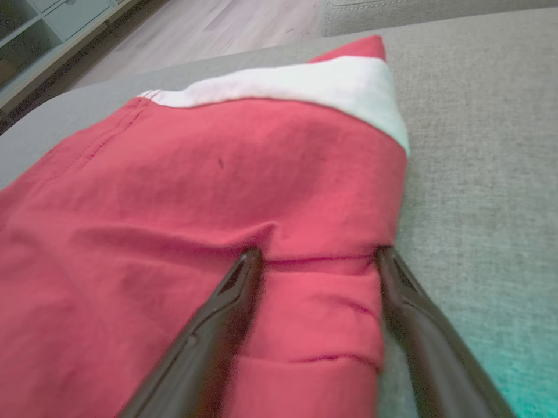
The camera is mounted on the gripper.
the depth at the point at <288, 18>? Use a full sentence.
From the viewpoint of this photo, the point at <288, 18> is 123.8 cm away.

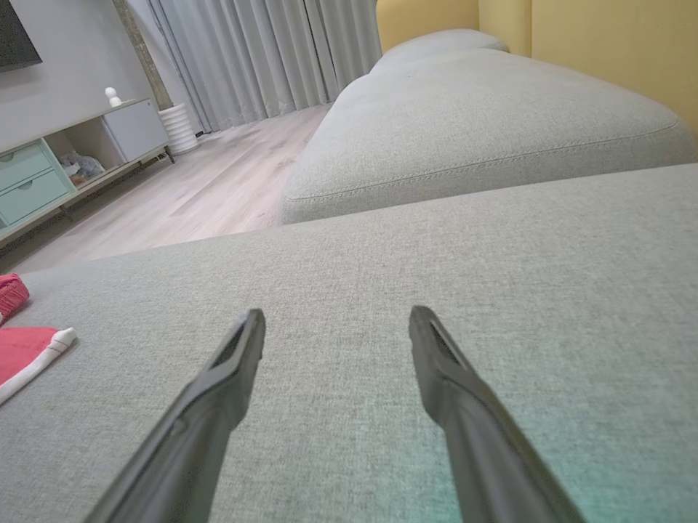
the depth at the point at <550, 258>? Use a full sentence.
From the viewpoint of this photo, the point at <550, 258> is 18.9 cm away.

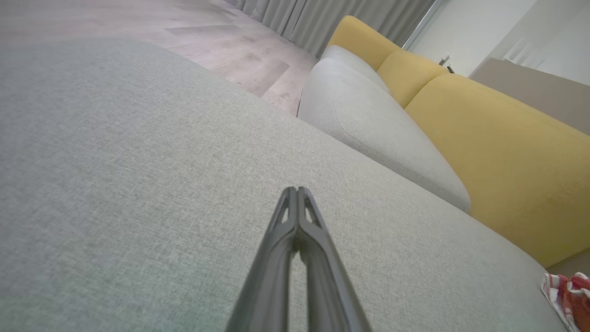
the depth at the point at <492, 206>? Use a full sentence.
From the viewpoint of this photo, the point at <492, 206> is 69.1 cm away.

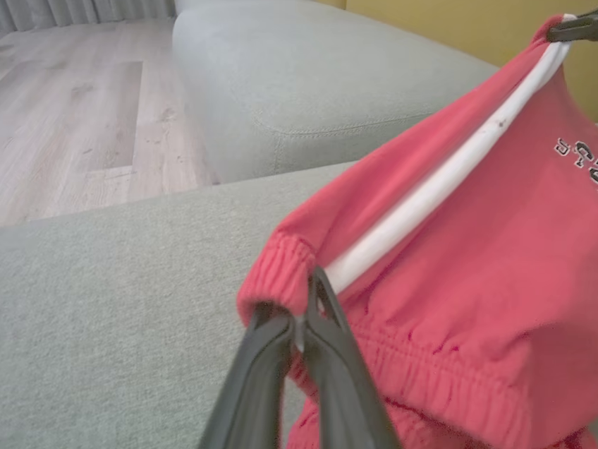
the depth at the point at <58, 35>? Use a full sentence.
From the viewpoint of this photo, the point at <58, 35> is 243.1 cm away.

